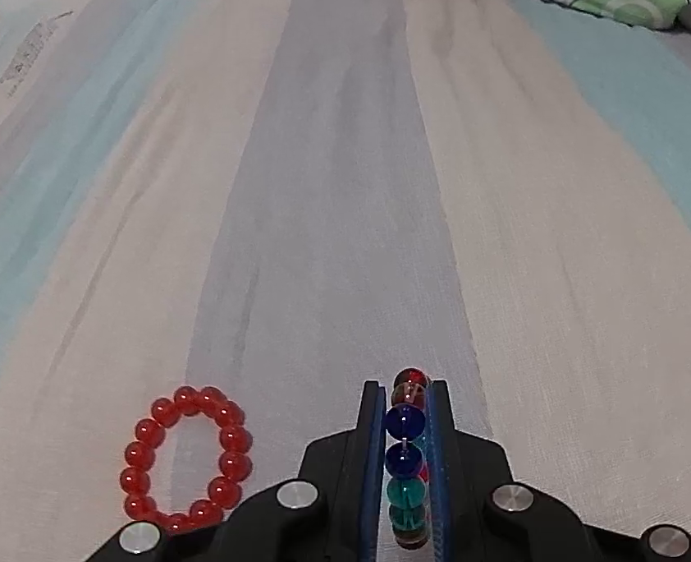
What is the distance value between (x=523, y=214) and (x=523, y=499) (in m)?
0.242

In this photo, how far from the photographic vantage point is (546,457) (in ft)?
0.629

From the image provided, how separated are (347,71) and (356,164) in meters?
0.161

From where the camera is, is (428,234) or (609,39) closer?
(428,234)

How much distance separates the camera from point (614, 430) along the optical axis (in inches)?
7.54

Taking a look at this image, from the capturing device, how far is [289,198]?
339mm

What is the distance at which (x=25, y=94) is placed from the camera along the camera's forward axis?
634 mm

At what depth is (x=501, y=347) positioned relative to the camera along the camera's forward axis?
0.761ft

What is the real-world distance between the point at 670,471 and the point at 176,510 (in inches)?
8.61

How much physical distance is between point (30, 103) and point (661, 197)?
0.776 metres

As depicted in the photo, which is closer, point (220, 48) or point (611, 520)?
point (611, 520)

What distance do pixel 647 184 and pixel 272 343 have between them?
256 millimetres

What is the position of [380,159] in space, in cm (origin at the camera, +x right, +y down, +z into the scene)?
(2.4, -8.6, 35.1)

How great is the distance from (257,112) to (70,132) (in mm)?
244

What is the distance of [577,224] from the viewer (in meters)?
0.275

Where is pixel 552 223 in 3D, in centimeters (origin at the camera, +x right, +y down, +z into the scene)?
(12.2, -3.4, 27.9)

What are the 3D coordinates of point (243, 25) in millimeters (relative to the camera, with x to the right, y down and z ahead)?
(-141, -328, 589)

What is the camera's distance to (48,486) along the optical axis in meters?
0.220

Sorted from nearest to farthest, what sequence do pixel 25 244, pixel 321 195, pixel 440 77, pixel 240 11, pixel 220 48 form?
pixel 321 195, pixel 25 244, pixel 440 77, pixel 220 48, pixel 240 11

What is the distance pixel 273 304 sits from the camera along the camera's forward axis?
0.277 meters

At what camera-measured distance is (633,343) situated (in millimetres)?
216

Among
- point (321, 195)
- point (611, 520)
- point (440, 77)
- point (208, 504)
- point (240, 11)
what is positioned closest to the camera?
point (611, 520)

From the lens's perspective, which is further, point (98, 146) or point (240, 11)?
point (240, 11)
